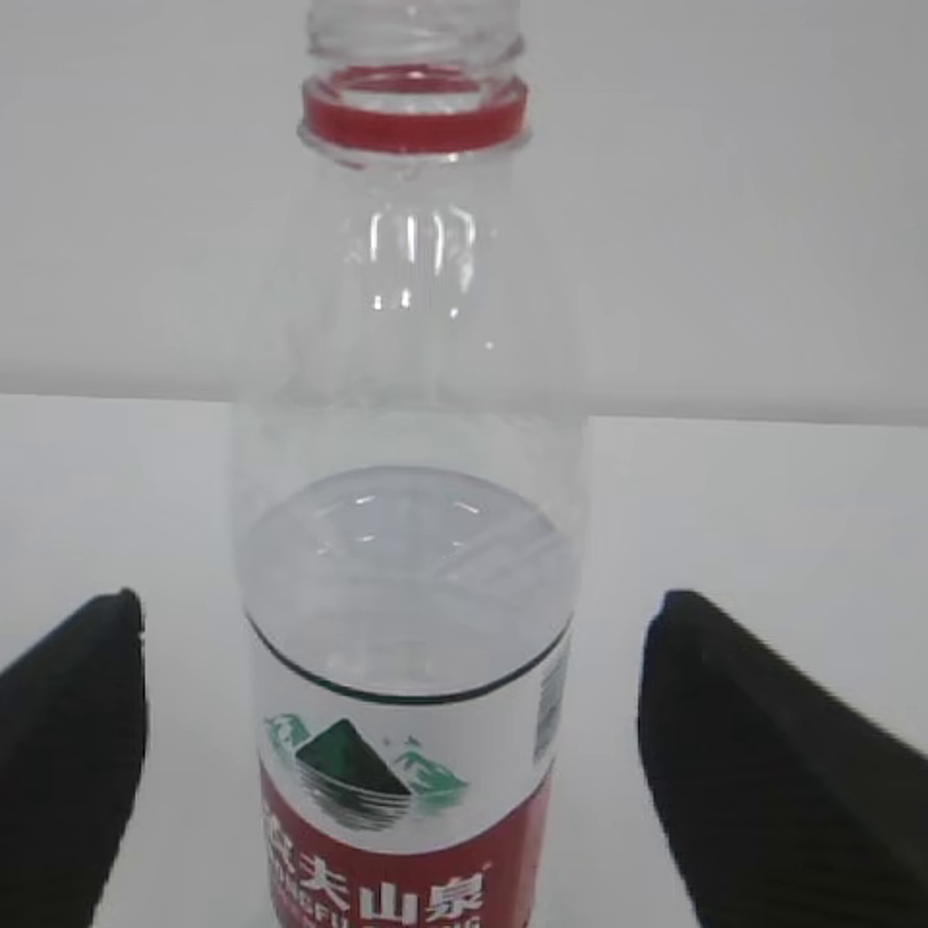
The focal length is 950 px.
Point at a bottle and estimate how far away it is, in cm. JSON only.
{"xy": [428, 521], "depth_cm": 14.5}
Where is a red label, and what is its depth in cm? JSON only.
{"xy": [329, 884], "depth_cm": 18.3}
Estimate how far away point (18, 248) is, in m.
0.431
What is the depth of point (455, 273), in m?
0.424
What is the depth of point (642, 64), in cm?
37.2
